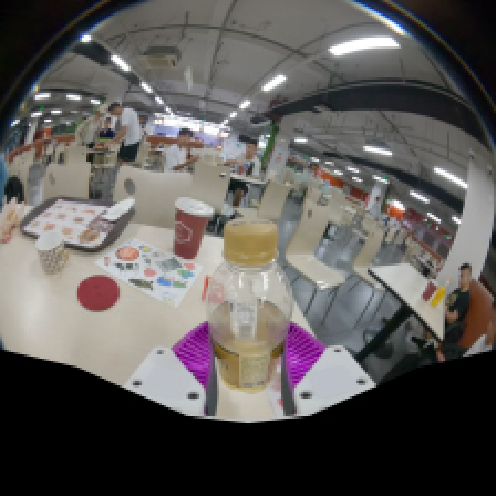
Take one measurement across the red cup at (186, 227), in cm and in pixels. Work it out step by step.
Actual size ~ 6.4 cm
Edges: (176, 227), (205, 228)
Size in pixels = sqrt((205 - 176)**2 + (228 - 227)**2) = 29 px
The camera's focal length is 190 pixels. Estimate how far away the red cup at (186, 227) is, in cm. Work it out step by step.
Distance = focal length * actual size / size in pixels = 190 * 6.4 / 29 = 41.9 cm
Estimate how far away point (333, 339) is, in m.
1.393
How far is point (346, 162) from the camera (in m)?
6.980
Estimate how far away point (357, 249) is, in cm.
437.3
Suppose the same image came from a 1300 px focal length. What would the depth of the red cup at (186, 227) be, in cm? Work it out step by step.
Distance = focal length * actual size / size in pixels = 1300 * 6.4 / 29 = 286.9 cm
